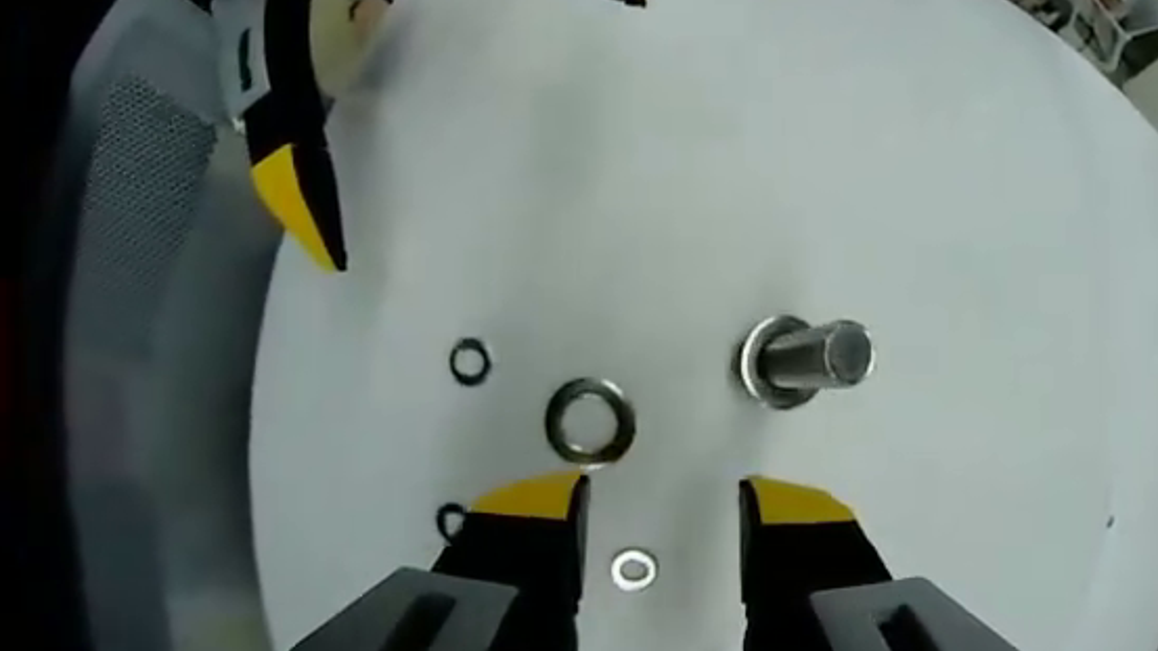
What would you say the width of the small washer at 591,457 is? 35 mm
